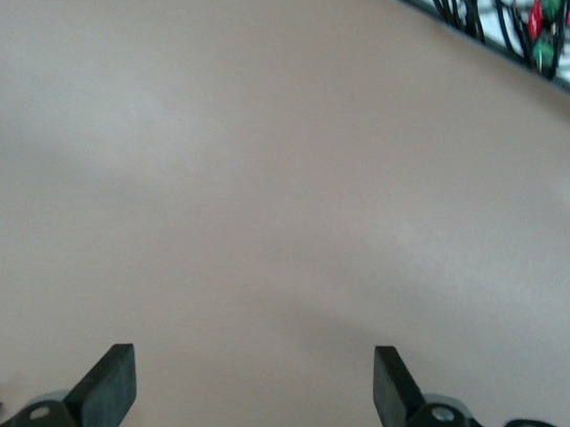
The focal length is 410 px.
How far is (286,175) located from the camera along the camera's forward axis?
1.486ft

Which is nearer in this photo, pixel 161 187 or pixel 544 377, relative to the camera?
pixel 161 187

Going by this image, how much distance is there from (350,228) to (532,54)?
27.5 cm

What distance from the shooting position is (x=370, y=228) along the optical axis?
1.518 ft

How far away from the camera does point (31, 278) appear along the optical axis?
0.444m

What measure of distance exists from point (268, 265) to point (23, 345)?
290mm

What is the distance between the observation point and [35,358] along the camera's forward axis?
1.475 feet

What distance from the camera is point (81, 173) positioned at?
43.9cm

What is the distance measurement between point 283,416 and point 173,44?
0.438 metres

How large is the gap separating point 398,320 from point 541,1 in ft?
1.242

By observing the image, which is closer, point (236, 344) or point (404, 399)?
point (404, 399)

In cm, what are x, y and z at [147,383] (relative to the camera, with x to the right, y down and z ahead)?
(-15.8, 19.5, 45.9)

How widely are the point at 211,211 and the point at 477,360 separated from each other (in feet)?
1.176

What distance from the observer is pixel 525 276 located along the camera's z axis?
1.568 ft

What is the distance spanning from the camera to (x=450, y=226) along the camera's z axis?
1.536 feet

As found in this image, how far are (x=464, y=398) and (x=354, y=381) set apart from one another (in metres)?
0.136

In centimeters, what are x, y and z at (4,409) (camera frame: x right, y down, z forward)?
(-31.8, 22.3, 45.1)

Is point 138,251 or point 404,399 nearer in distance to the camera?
point 404,399

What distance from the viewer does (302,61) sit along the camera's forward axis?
44.6cm

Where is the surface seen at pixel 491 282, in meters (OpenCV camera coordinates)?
(0.242, 0.080, 0.476)

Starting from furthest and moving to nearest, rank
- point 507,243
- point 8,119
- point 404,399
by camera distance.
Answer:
point 507,243
point 8,119
point 404,399

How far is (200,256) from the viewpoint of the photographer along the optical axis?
0.453 meters

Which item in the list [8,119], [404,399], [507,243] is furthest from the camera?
[507,243]
